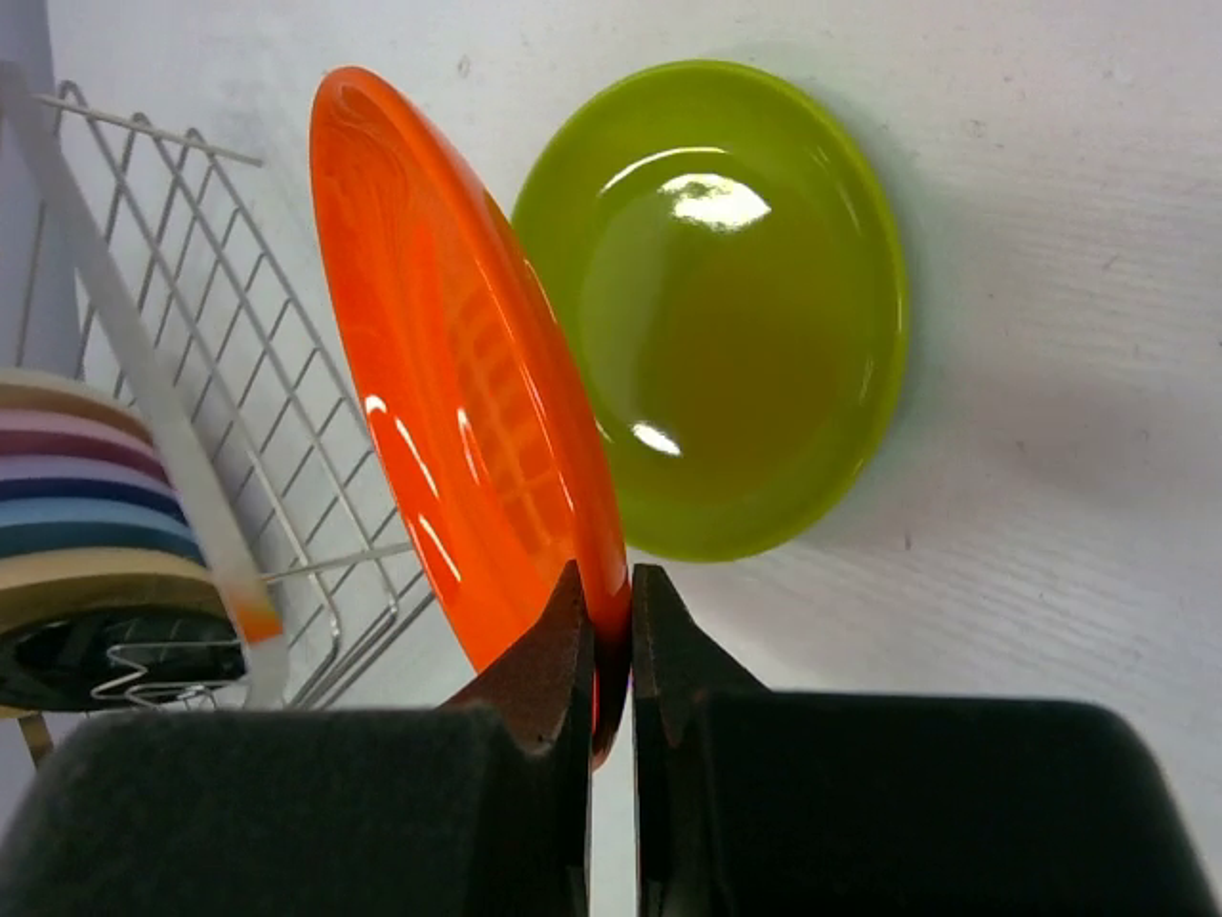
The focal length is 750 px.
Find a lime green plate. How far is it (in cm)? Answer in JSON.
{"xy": [736, 308], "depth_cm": 22.6}
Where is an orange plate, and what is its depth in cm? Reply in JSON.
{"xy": [449, 383], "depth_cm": 20.1}
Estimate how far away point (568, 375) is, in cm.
11.3
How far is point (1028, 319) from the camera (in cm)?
18.5
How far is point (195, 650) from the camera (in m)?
0.441
